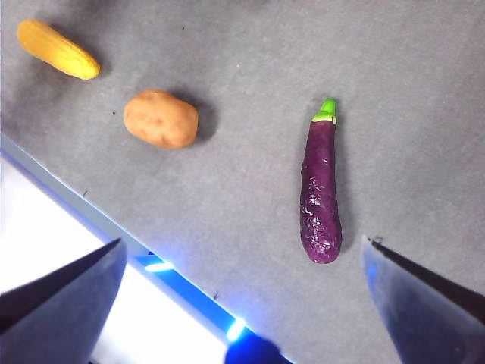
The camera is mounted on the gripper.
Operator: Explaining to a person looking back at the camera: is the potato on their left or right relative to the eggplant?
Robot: Right.
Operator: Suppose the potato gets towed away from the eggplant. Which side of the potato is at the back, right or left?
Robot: Right.
